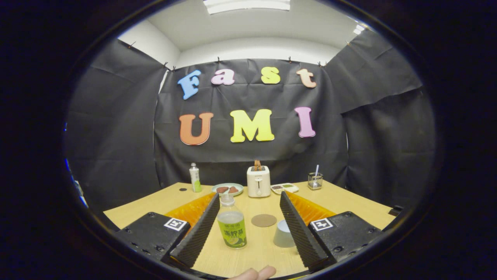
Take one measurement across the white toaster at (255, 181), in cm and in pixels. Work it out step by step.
Actual size ≈ 11.3 cm
Endpoints: (247, 181), (270, 181)
Size in pixels = 270 - 247 = 23 px
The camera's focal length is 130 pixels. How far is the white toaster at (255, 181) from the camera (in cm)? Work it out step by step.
Distance = focal length · actual size / size in pixels = 130 · 11.3 / 23 = 63.9 cm
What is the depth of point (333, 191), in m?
0.516
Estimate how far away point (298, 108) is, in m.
0.960
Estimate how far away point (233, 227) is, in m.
0.190
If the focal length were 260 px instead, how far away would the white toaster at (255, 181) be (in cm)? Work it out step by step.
Distance = focal length · actual size / size in pixels = 260 · 11.3 / 23 = 127.7 cm
